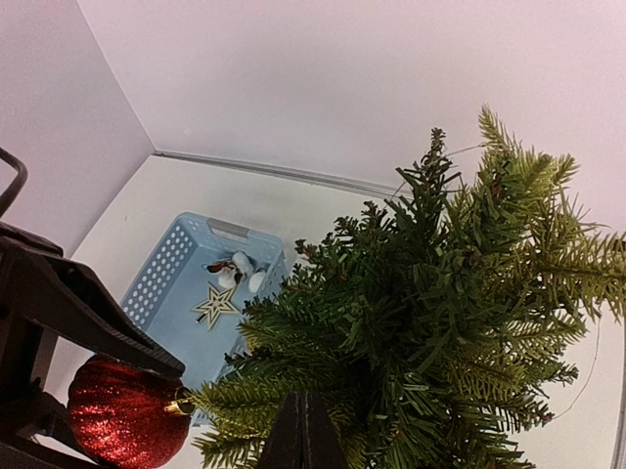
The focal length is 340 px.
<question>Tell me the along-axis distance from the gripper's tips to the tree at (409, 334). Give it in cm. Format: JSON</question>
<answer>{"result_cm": 3.1}</answer>
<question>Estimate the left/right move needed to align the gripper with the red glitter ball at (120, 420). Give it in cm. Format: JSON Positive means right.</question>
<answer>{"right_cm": -7.1}</answer>
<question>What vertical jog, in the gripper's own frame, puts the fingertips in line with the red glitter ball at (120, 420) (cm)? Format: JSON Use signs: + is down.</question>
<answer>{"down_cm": 2.3}</answer>
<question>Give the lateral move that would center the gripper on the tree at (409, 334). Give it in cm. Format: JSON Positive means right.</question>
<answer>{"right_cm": 4.1}</answer>
